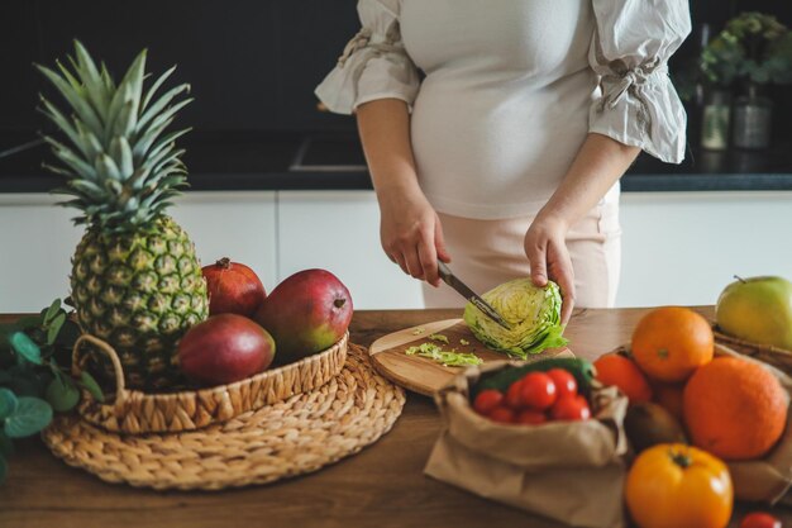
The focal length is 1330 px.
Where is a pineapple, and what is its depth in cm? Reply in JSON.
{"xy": [125, 214], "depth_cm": 132.5}
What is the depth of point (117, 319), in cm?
132.6
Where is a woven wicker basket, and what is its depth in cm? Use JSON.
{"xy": [199, 400], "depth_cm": 130.0}
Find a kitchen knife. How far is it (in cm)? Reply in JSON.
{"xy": [470, 295], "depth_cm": 156.6}
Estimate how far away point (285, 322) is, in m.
1.410
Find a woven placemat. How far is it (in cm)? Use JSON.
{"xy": [242, 438], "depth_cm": 129.1}
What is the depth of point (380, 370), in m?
1.465
